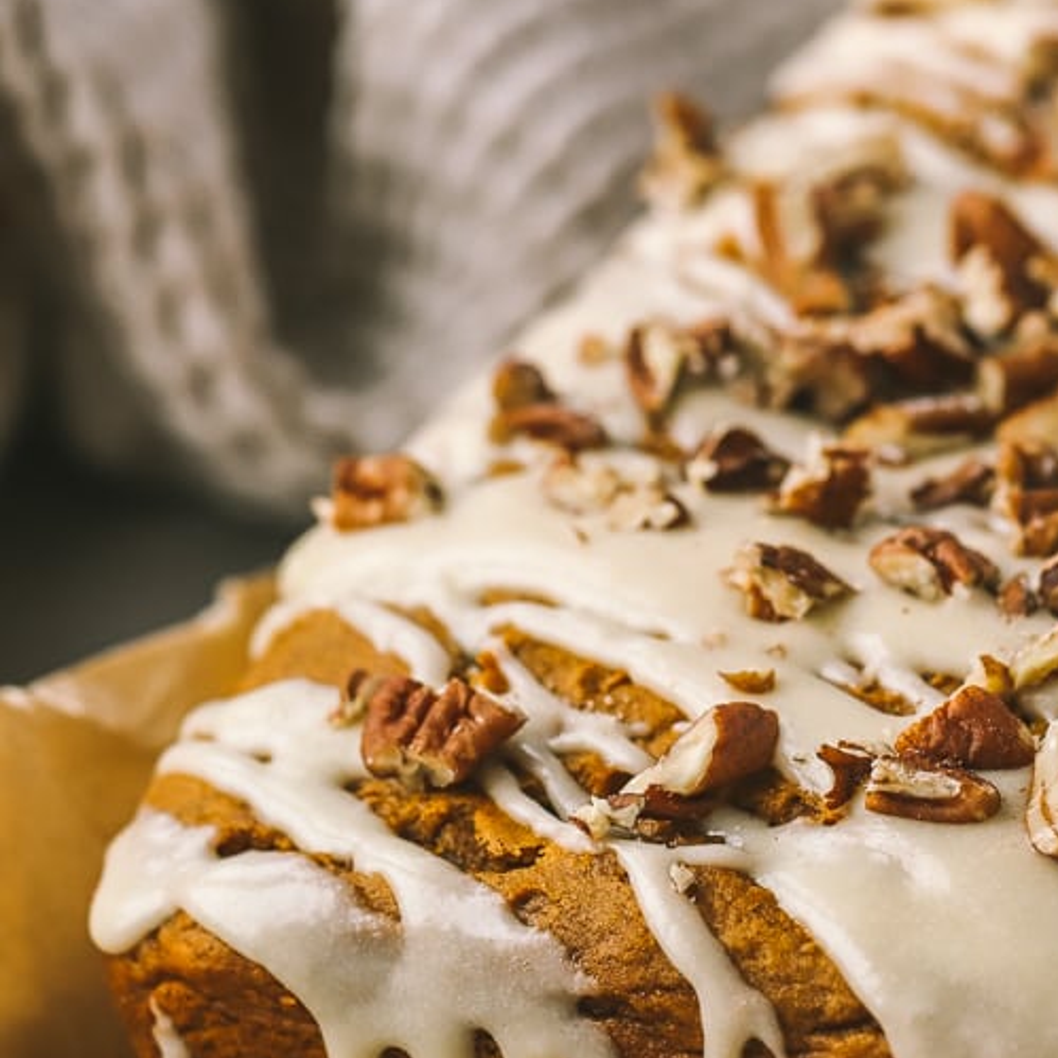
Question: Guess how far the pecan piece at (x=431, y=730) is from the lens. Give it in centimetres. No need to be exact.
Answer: 38cm

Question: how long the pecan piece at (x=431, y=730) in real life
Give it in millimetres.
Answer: 16mm

